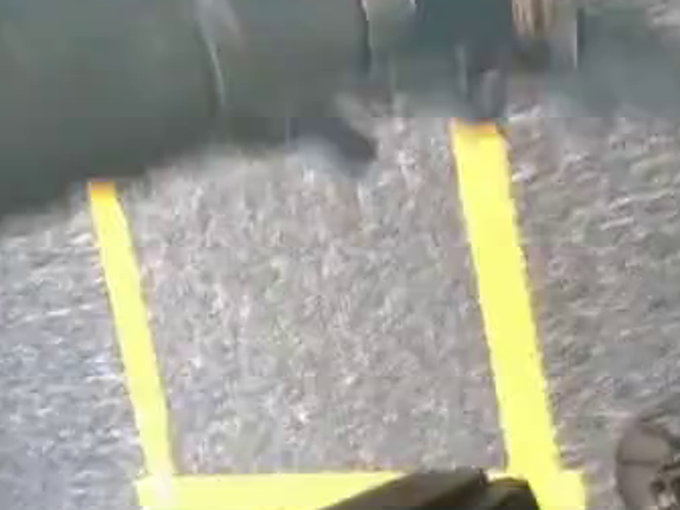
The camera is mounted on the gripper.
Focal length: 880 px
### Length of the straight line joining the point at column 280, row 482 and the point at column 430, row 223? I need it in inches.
9.9 in

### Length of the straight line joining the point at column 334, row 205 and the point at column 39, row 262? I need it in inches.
13.2 in

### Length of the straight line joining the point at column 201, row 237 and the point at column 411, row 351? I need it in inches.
8.5 in

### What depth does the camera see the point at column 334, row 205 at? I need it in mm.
671 mm

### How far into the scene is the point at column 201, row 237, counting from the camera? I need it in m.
0.751 m

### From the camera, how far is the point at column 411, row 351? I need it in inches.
25.0 in

